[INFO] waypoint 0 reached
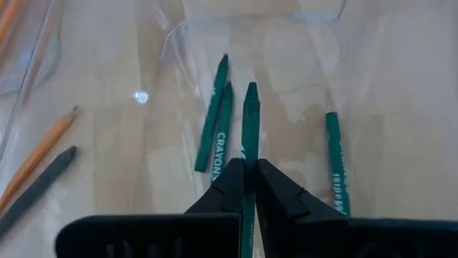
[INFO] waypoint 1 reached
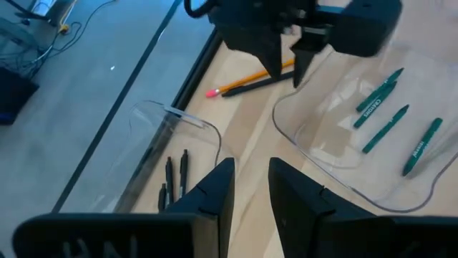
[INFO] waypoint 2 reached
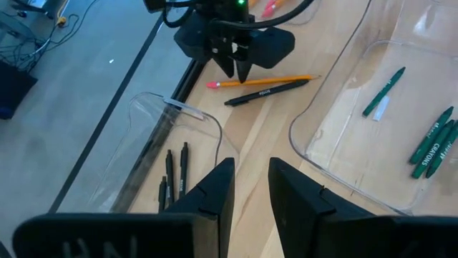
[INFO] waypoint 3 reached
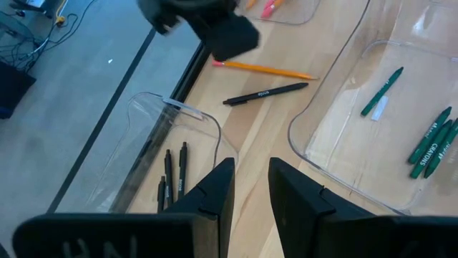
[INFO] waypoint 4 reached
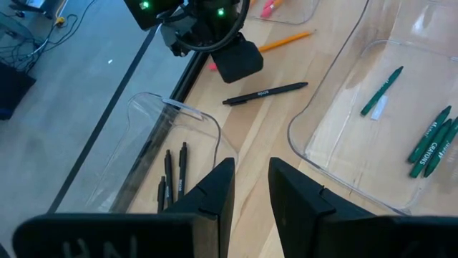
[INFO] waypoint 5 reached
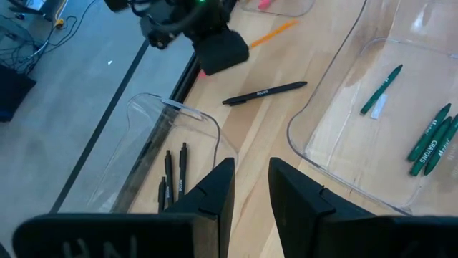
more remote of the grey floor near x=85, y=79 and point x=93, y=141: the grey floor near x=85, y=79
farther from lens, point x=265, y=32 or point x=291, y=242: point x=265, y=32
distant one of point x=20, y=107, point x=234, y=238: point x=20, y=107
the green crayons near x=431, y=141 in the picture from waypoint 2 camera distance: 29cm
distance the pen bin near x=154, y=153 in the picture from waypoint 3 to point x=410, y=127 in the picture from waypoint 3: 41cm
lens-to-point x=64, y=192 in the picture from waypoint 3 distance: 159cm
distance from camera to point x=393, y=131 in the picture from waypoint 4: 31cm
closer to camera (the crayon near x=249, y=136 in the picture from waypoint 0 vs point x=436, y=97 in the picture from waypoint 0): the crayon near x=249, y=136 in the picture from waypoint 0
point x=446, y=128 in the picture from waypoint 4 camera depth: 29cm
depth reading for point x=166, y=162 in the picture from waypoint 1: 42cm
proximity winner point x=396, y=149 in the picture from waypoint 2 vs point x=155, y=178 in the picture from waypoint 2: point x=396, y=149 in the picture from waypoint 2
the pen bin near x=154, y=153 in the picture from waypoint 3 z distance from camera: 43cm
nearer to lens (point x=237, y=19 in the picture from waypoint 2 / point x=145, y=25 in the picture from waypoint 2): point x=237, y=19 in the picture from waypoint 2
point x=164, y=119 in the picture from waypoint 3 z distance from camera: 44cm
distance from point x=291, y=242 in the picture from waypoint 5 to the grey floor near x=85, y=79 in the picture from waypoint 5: 229cm
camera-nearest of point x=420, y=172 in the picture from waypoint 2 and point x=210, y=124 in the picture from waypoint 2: point x=420, y=172 in the picture from waypoint 2
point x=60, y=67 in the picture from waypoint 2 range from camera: 213cm
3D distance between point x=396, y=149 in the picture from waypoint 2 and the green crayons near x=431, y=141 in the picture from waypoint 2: 4cm
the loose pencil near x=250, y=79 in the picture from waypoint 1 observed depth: 42cm
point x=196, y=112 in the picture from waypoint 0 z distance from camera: 18cm
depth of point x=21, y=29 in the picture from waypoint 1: 238cm
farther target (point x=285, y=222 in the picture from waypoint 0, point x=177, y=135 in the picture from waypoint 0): point x=177, y=135 in the picture from waypoint 0
